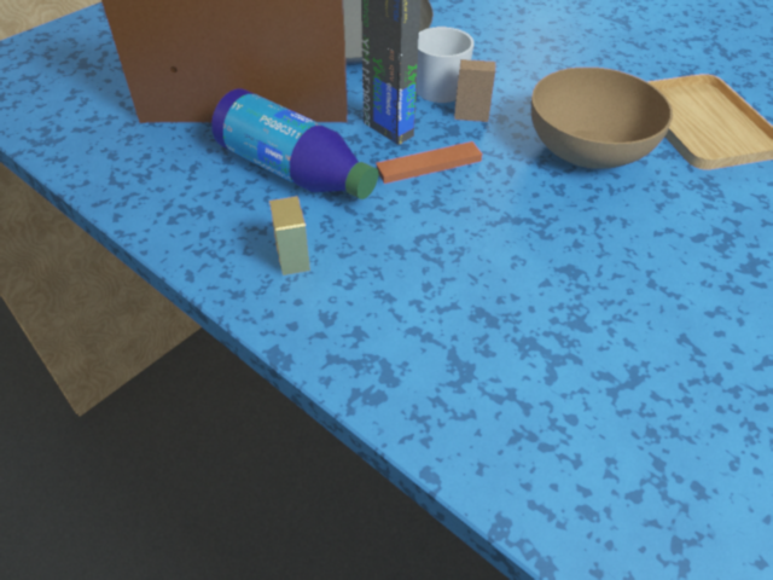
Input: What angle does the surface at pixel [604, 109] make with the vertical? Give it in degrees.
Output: 44 degrees.
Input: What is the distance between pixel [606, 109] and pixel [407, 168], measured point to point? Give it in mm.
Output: 222 millimetres.
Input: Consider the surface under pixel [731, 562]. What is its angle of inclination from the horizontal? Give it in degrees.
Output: 0 degrees.
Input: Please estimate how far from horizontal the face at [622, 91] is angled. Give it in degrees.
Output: 75 degrees.
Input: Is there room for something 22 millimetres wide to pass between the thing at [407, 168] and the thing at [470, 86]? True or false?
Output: True.
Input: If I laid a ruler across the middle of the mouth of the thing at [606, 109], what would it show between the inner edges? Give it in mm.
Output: 124 millimetres.
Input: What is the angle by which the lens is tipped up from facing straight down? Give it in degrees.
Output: 42 degrees.
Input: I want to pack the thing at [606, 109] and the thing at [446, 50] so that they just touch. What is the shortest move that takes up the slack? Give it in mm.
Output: 83 millimetres.
